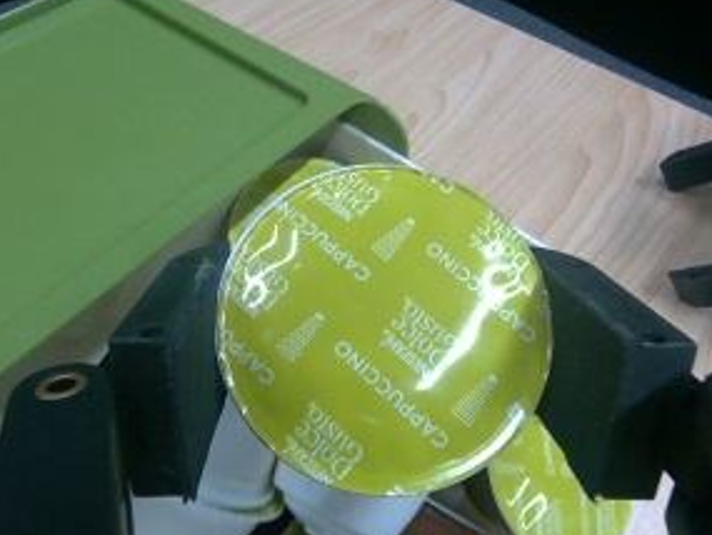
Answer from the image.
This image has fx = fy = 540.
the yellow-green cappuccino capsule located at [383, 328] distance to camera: 0.075 m
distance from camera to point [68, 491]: 0.050 m
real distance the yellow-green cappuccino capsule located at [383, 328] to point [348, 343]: 0.005 m
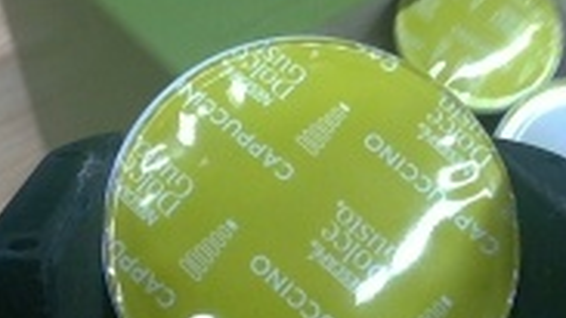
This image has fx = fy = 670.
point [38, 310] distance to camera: 0.068 m
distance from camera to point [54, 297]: 0.068 m
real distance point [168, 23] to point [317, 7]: 0.036 m
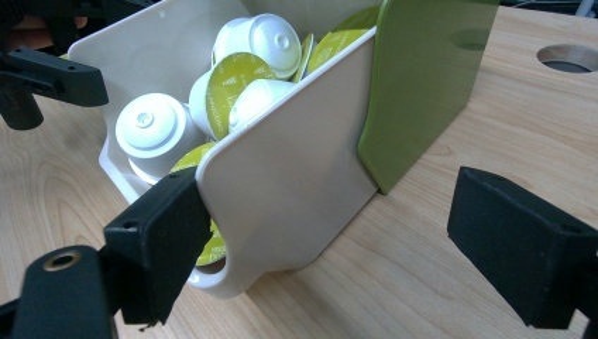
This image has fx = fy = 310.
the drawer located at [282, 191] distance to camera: 0.104 m
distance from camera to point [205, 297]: 0.174 m
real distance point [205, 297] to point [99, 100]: 0.123 m
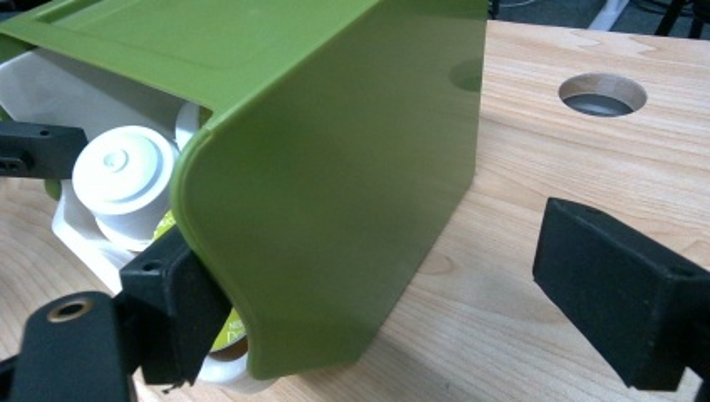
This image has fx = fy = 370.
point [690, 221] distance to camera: 0.168 m
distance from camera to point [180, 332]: 0.062 m
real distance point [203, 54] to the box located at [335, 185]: 0.043 m
